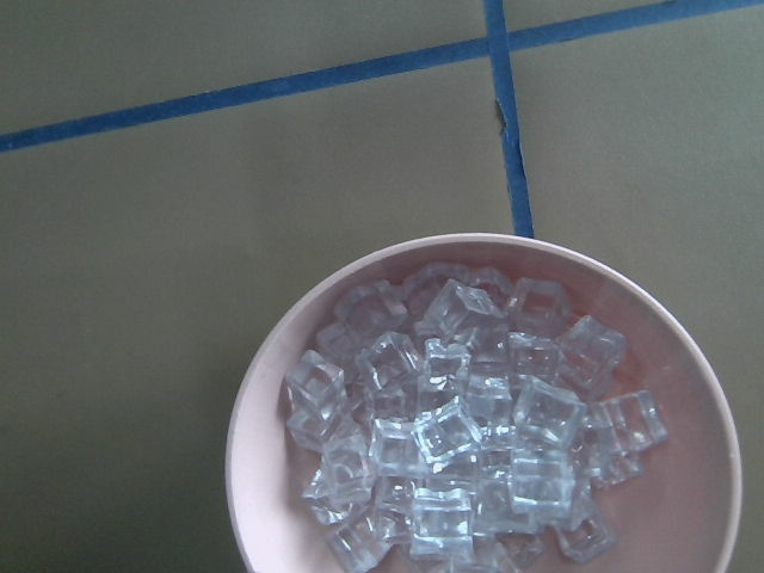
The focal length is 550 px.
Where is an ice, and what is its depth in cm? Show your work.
Pixel: (540, 305)
Edge pixels: (508, 300), (570, 313)
Size in the image = sqrt((570 - 508)**2 + (313 - 300)**2) = 63 px
Real size ~ 3.0 cm
Distance from the camera = focal length * real size / size in the image = 550 * 3.0 / 63 = 26.2 cm
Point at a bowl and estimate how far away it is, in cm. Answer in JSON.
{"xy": [675, 516], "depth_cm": 23.8}
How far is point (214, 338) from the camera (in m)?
0.328
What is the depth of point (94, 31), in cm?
32.0
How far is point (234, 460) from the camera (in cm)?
22.9
